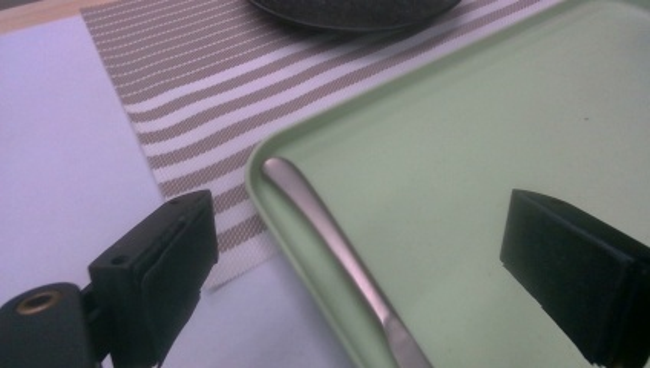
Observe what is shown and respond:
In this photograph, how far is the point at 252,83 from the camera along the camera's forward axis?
240 millimetres

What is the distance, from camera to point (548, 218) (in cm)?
7.7

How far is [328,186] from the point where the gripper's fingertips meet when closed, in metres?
0.076

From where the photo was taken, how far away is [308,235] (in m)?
0.173

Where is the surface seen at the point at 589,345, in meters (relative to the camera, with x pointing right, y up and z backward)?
(0.054, -0.033, -0.068)

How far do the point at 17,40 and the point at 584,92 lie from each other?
438 millimetres

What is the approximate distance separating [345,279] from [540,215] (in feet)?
0.326

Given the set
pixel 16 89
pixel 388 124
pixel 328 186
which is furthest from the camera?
pixel 16 89

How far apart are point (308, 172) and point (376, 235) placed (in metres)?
0.053

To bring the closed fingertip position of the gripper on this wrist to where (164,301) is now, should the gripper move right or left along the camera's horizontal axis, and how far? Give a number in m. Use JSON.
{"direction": "left", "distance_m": 0.042}

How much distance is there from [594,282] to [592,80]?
0.245 metres

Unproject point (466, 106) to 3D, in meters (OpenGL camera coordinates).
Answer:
(0.096, 0.053, -0.224)

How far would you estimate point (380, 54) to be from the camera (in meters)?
0.259

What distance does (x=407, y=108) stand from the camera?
0.223 m

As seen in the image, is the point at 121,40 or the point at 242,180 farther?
the point at 121,40

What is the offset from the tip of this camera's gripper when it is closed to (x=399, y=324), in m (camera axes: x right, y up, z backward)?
(0.024, -0.056, -0.036)

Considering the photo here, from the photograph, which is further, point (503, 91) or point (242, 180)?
point (503, 91)

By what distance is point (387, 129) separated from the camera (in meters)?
0.212

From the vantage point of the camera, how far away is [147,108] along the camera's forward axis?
0.225 meters

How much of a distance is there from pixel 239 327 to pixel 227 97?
0.152m

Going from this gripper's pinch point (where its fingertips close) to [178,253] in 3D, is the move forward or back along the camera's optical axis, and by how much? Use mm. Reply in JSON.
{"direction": "back", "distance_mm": 40}

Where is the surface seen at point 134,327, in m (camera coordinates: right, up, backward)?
(-0.035, -0.027, -0.061)

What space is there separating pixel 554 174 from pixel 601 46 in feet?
0.501

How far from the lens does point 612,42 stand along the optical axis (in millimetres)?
269

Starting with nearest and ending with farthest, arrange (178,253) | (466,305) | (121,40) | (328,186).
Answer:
(178,253), (466,305), (328,186), (121,40)

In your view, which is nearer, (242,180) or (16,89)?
(242,180)

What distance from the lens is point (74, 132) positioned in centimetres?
21.3
